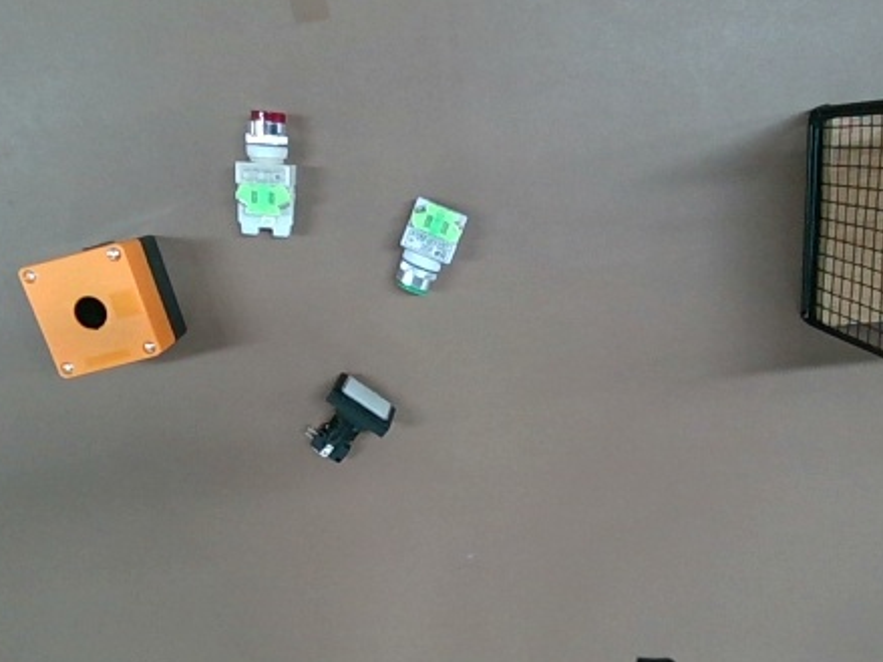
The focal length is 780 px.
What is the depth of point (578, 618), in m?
0.667
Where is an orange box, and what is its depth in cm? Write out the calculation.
Pixel: (105, 306)
Opposite edges: (40, 326), (171, 288)
Size in the image = sqrt((171 - 40)**2 + (326 - 288)**2) = 136 px
Physical size ~ 8.9 cm
Depth = focal length * physical size / size in the image = 780 * 8.9 / 136 = 51.0 cm
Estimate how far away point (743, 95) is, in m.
0.550
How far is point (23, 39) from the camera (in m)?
0.519
